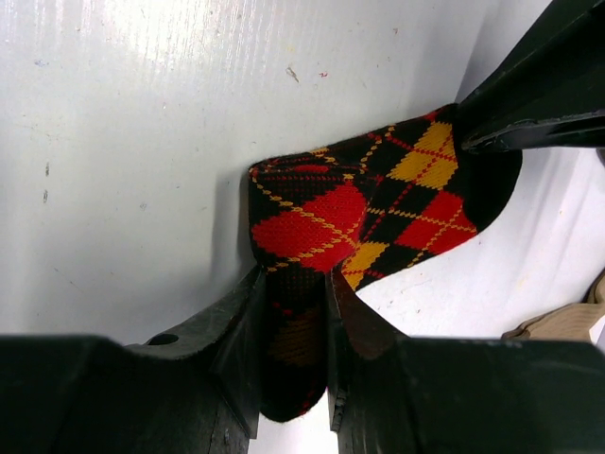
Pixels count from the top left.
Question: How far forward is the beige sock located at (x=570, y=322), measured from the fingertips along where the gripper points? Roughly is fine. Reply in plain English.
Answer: The forward distance from the fingertips along the tool axis to the beige sock located at (x=570, y=322) is 4 in.

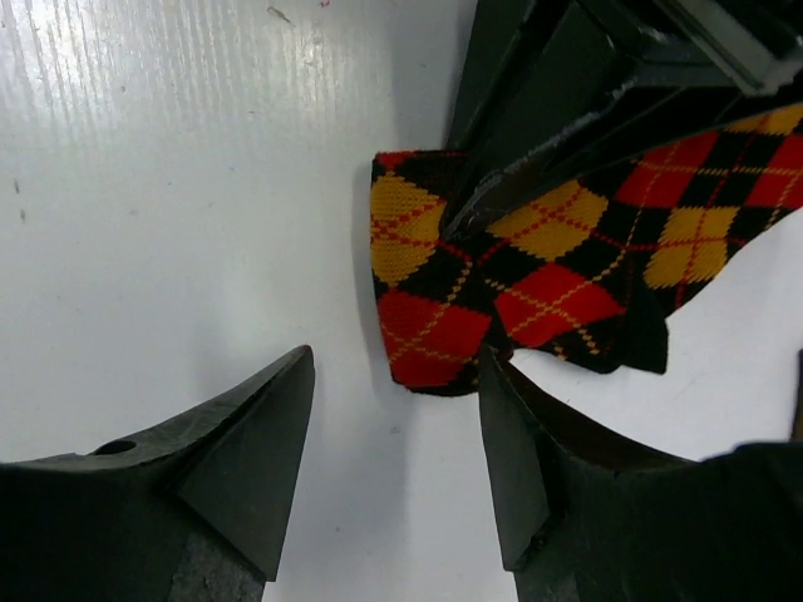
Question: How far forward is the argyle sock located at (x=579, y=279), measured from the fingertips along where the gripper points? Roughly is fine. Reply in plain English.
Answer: The forward distance from the fingertips along the tool axis to the argyle sock located at (x=579, y=279) is 2 in.

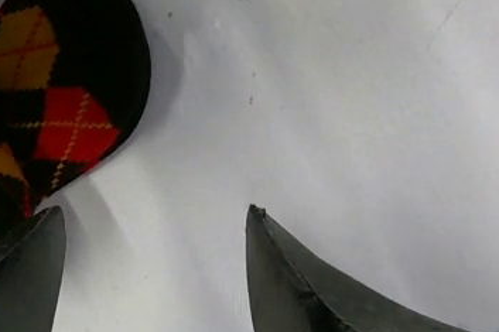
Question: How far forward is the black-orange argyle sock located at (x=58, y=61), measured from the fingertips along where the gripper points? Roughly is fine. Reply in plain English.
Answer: The forward distance from the fingertips along the tool axis to the black-orange argyle sock located at (x=58, y=61) is 4 in.

